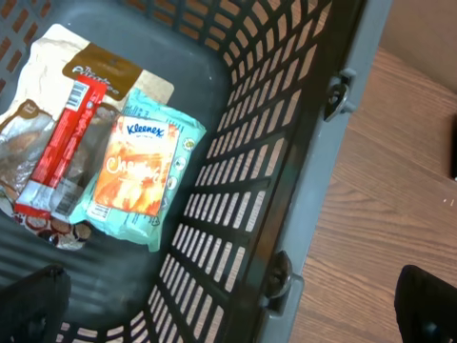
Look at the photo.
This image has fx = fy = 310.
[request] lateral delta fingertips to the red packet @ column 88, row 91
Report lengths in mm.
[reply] Left by 152 mm.
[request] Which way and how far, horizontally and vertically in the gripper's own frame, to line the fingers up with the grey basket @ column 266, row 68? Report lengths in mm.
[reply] Right by 38 mm and up by 30 mm.
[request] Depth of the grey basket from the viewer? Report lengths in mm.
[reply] 303 mm.
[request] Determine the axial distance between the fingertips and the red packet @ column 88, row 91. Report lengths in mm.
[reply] 269 mm.
